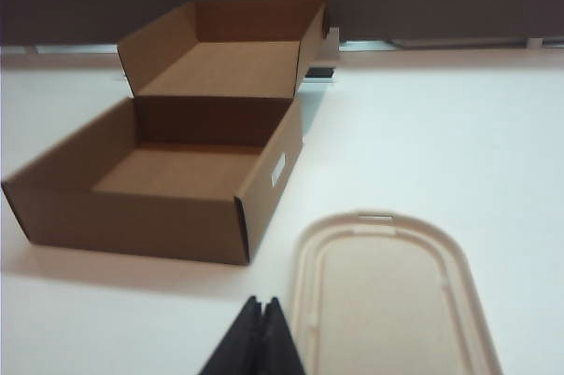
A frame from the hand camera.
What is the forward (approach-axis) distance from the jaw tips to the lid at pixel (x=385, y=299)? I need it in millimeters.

134 mm

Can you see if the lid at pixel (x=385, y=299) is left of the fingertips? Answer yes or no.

No

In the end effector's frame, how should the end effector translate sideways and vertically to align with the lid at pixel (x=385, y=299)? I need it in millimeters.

61 mm right and 158 mm down

